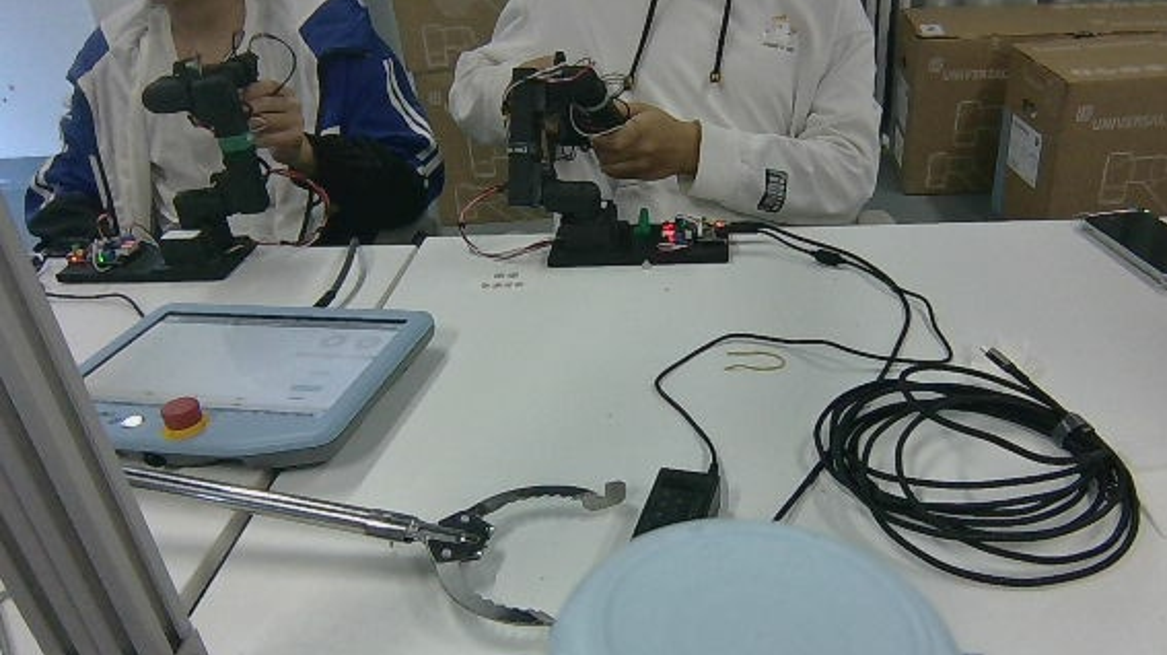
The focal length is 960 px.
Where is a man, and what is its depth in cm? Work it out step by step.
Pixel: (737, 46)
Opposite edges: (488, 45), (873, 45)
Span in pixels = 873 - 488 = 385 px
Actual span ≈ 55.9 cm
Depth = focal length * actual span / span in pixels = 960 * 55.9 / 385 = 139.4 cm
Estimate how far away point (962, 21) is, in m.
2.86
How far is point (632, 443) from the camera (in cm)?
76.6
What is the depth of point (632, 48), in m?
1.30
